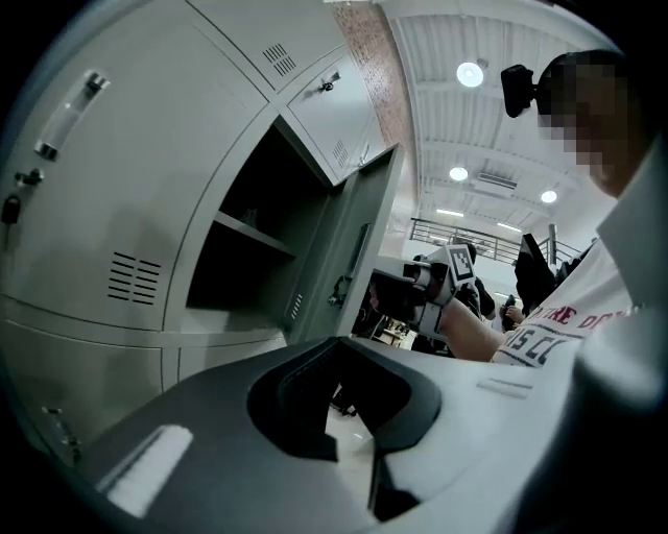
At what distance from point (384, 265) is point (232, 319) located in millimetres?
341

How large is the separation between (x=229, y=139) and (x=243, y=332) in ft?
1.156

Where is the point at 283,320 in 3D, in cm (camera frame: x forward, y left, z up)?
(39.5, 13.7, -14.9)

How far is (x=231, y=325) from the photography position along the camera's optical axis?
0.284 metres

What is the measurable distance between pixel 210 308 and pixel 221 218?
0.218m

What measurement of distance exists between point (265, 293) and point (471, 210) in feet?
20.694

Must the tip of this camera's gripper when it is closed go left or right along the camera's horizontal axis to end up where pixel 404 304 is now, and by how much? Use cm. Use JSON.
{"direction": "right", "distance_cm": 10.1}

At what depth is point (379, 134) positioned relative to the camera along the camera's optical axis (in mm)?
590

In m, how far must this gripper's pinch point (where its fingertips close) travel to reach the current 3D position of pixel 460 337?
0.243

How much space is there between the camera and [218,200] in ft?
0.641

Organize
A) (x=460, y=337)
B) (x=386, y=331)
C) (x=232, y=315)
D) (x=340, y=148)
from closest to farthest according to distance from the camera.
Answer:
1. (x=460, y=337)
2. (x=232, y=315)
3. (x=340, y=148)
4. (x=386, y=331)

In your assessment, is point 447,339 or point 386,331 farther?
point 386,331

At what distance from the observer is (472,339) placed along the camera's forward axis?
204mm

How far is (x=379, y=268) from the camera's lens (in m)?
0.214

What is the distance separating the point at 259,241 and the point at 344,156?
1.183 ft

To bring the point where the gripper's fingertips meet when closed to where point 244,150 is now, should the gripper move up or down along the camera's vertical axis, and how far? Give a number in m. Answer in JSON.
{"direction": "up", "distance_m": 0.239}

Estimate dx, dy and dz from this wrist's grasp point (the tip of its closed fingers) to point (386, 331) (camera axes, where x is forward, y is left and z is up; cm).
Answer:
(144.3, -54.4, -65.1)

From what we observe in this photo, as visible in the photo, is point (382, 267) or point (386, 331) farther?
point (386, 331)

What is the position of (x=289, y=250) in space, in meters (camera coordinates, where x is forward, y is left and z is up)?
(0.422, 0.124, 0.039)

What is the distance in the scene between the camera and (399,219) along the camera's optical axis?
3154 millimetres

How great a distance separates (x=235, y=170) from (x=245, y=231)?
0.129 m

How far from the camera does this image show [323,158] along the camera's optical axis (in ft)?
1.173

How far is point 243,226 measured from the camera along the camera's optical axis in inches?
11.52

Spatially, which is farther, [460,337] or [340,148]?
[340,148]

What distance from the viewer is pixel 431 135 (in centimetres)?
306.5

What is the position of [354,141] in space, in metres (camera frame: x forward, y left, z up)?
(0.448, -0.066, 0.418)

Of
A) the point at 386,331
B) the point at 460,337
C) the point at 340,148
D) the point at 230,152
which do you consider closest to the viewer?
the point at 230,152
